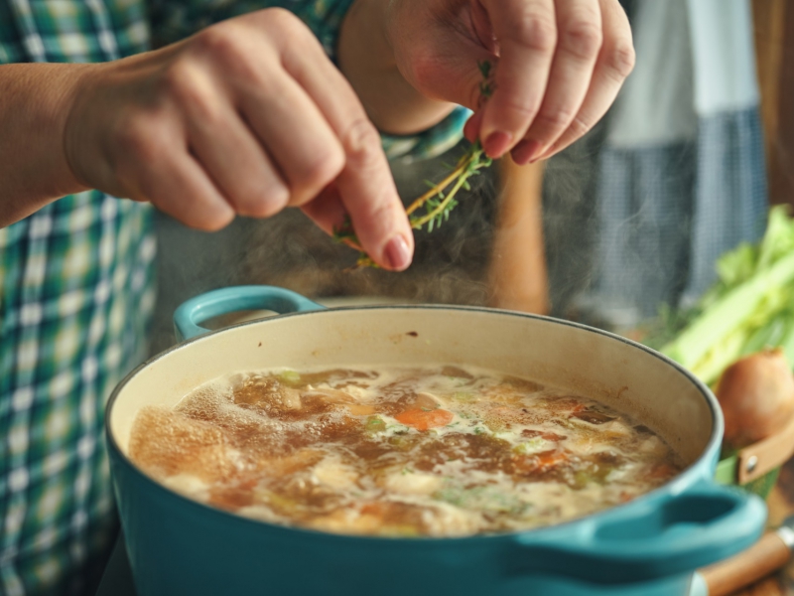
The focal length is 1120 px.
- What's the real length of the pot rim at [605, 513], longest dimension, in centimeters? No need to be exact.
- Looks like 22 cm.
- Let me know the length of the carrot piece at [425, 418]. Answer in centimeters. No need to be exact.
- My estimate is 3 cm.
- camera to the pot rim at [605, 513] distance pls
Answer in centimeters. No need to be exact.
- Looks like 38 cm.
